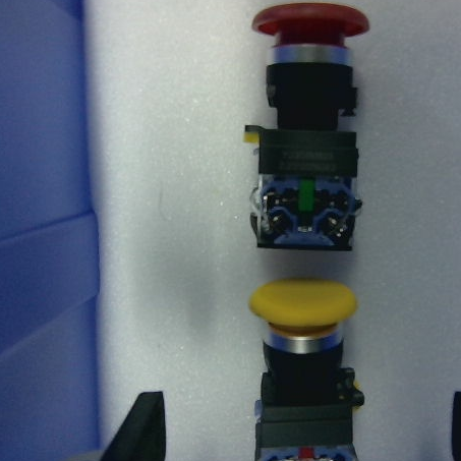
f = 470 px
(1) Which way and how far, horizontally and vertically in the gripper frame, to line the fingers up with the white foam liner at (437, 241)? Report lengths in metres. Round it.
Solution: You'd move 0.05 metres right and 0.05 metres up.
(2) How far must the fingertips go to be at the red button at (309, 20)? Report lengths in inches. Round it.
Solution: 5 inches, roughly.
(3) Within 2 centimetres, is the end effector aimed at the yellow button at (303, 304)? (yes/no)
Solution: no
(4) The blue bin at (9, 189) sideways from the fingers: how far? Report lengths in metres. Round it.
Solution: About 0.09 metres left, I think.
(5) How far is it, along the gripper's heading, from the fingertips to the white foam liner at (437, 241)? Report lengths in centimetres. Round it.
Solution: 3 centimetres.
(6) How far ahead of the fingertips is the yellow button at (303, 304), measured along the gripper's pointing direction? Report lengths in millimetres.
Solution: 7 millimetres more.
